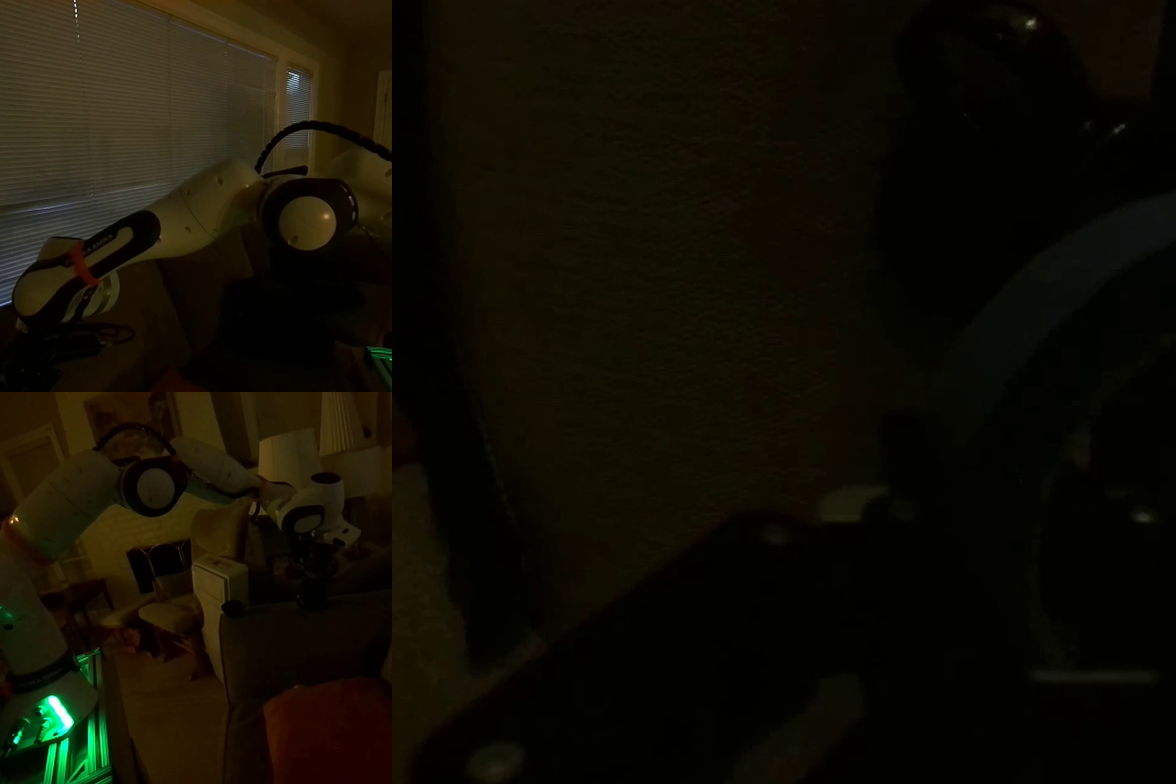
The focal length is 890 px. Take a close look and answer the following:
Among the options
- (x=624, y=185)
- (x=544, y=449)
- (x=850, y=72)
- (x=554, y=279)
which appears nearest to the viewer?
(x=850, y=72)

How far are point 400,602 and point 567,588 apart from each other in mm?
69

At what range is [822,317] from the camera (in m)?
0.321

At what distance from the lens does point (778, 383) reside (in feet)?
1.091

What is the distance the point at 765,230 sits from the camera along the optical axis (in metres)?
0.310

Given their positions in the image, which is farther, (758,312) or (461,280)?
(461,280)

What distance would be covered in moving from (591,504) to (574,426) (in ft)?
0.115

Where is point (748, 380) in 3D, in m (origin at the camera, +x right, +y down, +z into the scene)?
(-0.013, -0.005, 0.333)

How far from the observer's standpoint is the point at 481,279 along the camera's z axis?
390 millimetres

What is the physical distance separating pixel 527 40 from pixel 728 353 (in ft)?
0.439

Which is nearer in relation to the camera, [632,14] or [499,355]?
[632,14]

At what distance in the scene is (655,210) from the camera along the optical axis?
319 millimetres

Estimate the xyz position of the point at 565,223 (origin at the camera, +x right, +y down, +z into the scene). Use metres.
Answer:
(-0.083, -0.064, 0.340)

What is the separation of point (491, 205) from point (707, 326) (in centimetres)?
11.3

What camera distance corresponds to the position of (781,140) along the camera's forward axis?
0.298m

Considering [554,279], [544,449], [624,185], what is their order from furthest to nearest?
[544,449] > [554,279] > [624,185]

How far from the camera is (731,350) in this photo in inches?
13.01

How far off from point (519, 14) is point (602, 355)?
0.418 feet

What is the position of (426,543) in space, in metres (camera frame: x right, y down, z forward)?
(-0.164, 0.069, 0.413)

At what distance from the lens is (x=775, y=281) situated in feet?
1.039

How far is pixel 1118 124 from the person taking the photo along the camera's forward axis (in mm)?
233

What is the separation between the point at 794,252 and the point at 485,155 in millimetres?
143

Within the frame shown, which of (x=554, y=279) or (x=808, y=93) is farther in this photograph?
(x=554, y=279)
